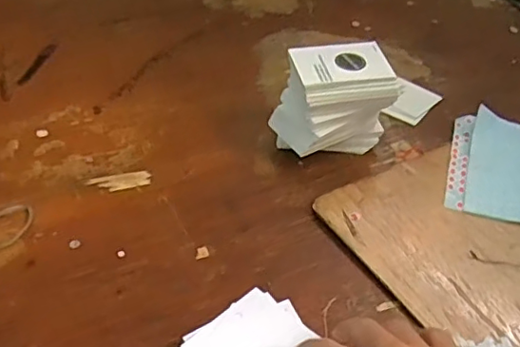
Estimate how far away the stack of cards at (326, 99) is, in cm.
57.0
